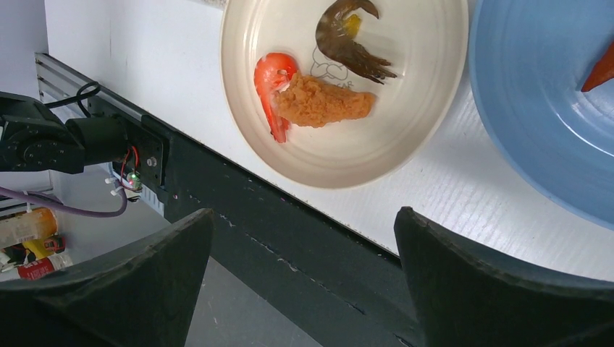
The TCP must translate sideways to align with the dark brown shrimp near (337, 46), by 0.9 in to the right.
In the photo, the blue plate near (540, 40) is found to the right of the gripper.
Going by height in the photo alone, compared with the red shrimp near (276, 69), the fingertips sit lower.
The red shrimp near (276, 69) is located 6.2 in from the end effector's fingertips.
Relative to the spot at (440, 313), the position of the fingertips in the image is higher.
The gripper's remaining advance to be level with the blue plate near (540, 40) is 3.2 in.
